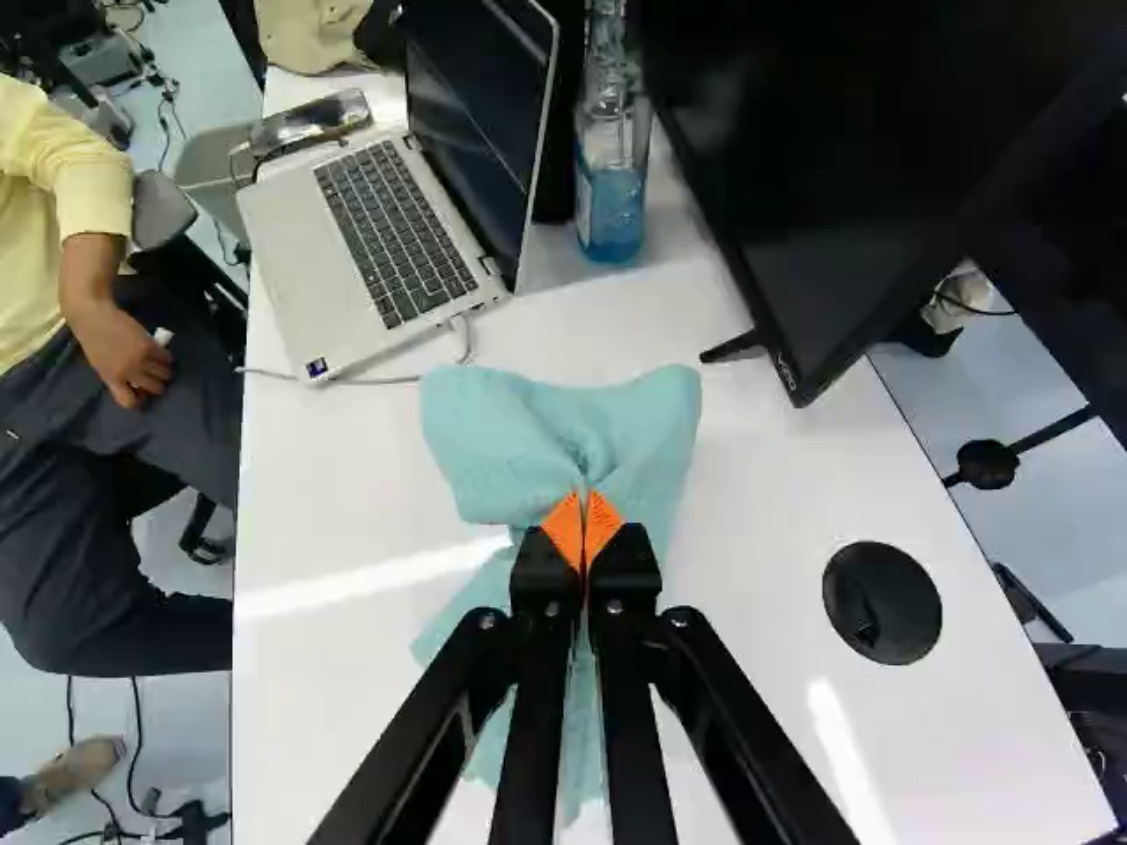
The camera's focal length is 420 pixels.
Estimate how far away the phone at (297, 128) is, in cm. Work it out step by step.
Real span ≈ 16.2 cm
Opposite edges: (250, 144), (367, 105)
Apparent span = √((367 - 250)² + (144 - 105)²) = 123 px
Distance from the camera = focal length · real span / apparent span = 420 · 16.2 / 123 = 55.3 cm
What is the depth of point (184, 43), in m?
2.158
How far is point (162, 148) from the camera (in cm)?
180.1
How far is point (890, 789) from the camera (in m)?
0.279
